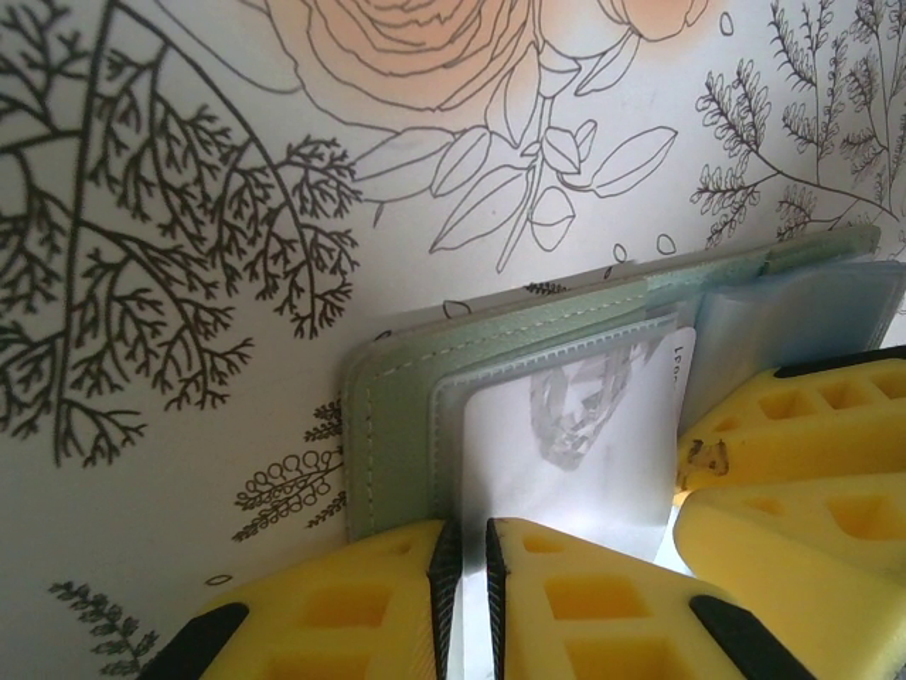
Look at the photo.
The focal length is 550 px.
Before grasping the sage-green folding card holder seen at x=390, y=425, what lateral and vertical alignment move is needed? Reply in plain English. Translate 0 in left and 1 in up.
